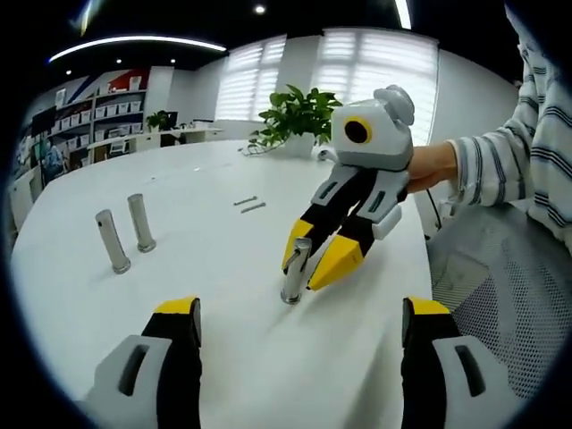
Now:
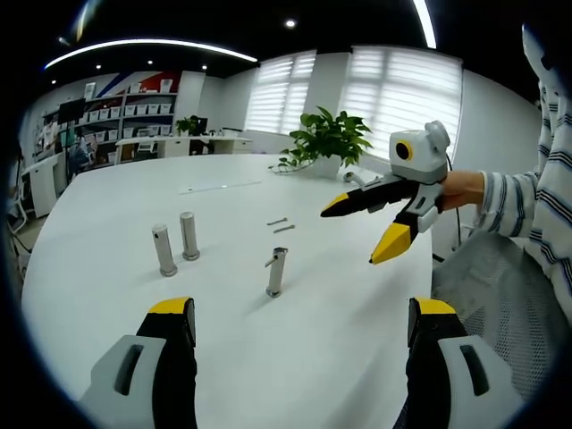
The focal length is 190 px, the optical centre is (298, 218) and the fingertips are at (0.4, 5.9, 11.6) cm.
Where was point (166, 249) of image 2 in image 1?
[113, 240]
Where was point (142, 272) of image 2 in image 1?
[97, 271]
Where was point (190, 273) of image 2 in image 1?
[144, 266]
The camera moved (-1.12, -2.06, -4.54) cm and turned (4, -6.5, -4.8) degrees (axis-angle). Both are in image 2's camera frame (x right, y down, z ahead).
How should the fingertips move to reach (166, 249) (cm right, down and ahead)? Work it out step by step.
In image 1: (113, 240)
Lens distortion: too large to triangulate
Depth ~ 17.8 cm
Right of the camera ~ -15.3 cm
Down from the camera ~ 3.7 cm
From the fingertips = (right, down, depth) - fingertips = (-15.3, 3.7, 17.8) - (0.4, 5.9, 11.6) = (-15.7, -2.2, 6.2) cm
Between the fingers? no
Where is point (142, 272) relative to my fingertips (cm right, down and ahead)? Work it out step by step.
In image 1: (97, 271)
Lens distortion: too large to triangulate
Depth ~ 17.6 cm
Right of the camera ~ -20.3 cm
Down from the camera ~ 7.0 cm
From the fingertips = (right, down, depth) - fingertips = (-20.3, 7.0, 17.6) - (0.4, 5.9, 11.6) = (-20.7, 1.1, 6.0) cm
Between the fingers? no
